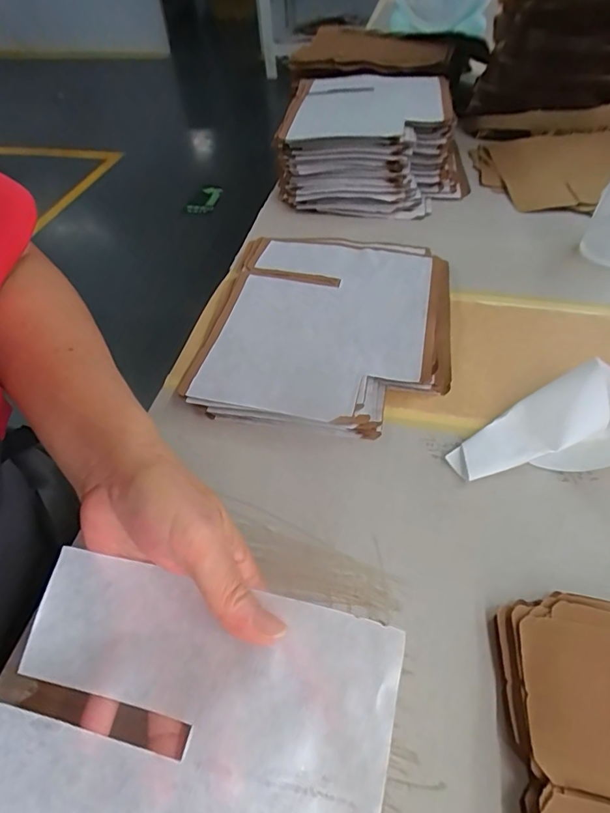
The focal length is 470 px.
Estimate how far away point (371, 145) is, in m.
0.592
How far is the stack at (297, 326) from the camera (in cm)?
44.2
